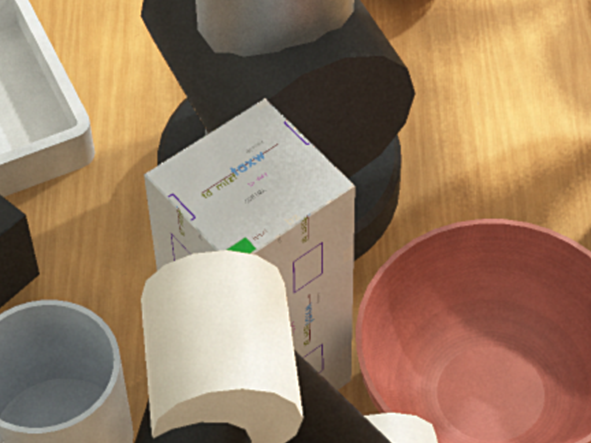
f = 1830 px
Quick one: depth of the point at x=501, y=394?
a. 100.3 centimetres
b. 150.3 centimetres
c. 66.9 centimetres
a
Quick one: depth of the point at x=480, y=263?
a. 101.5 centimetres
b. 196.0 centimetres
a
Quick one: depth of the point at x=400, y=200?
a. 108.4 centimetres
b. 69.7 centimetres
a
